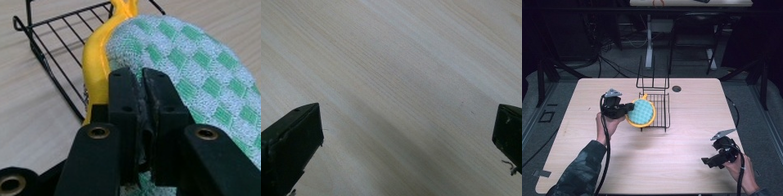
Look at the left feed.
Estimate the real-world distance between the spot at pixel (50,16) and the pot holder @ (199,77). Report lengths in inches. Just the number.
9.4
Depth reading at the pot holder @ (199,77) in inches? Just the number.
5.7
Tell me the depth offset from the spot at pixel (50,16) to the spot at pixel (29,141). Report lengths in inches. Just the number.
-3.4
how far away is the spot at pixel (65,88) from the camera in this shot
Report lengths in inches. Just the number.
10.7
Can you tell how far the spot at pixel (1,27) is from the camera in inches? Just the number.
11.6
